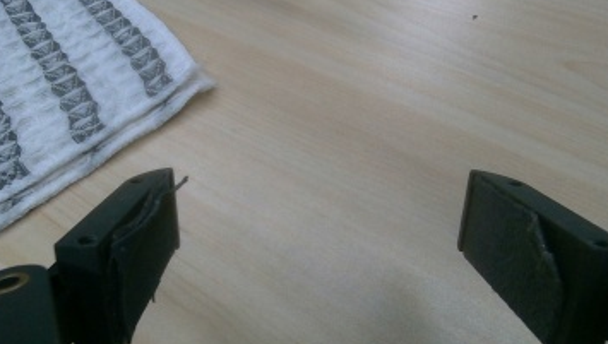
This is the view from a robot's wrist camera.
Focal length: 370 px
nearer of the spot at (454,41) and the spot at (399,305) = the spot at (399,305)
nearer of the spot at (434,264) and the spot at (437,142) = the spot at (434,264)
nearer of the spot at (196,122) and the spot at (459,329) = the spot at (459,329)
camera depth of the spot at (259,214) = 5.6 in
